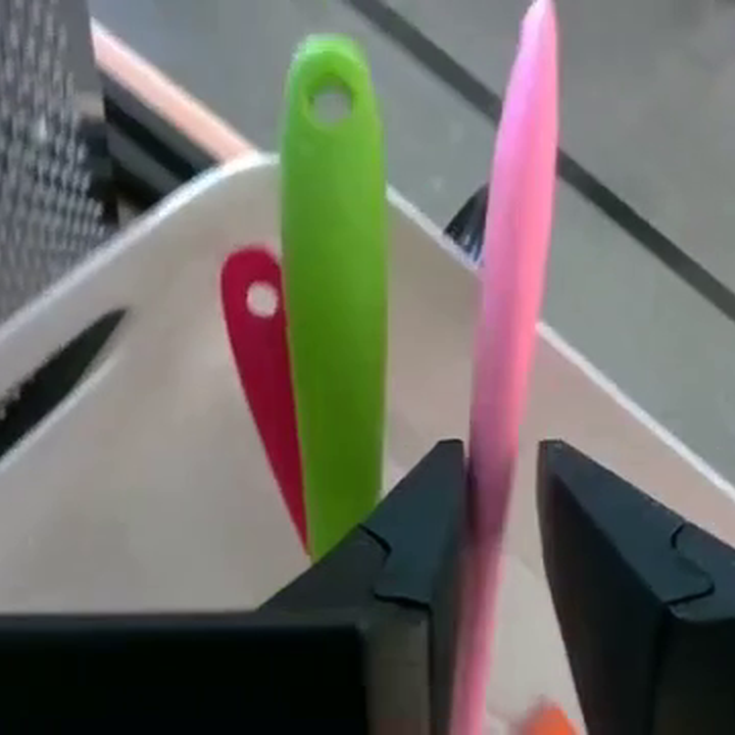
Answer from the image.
Prompt: Does the red handle near (266, 368) sit on the left-hand side of the gripper in this picture?
Response: Yes.

Prompt: Is the gripper lined up with the green handle near (335, 266) to within 2 cm?
Response: No.

Prompt: To get my fingers lined up with the pink utensil near (505, 246), which way and how far do I move sideways?
Response: Left: 0.3 cm.

Prompt: How much approach distance remains between the fingertips and the green handle near (335, 266)?
Response: 0.9 cm.

Prompt: How far ahead of your fingertips is the red handle near (266, 368), counting only the way the gripper faces?
Response: 2.0 cm.

Prompt: Looking through the gripper camera, what's the vertical distance between the gripper's aim line and the pink utensil near (505, 246)?
Response: Up: 3.8 cm.

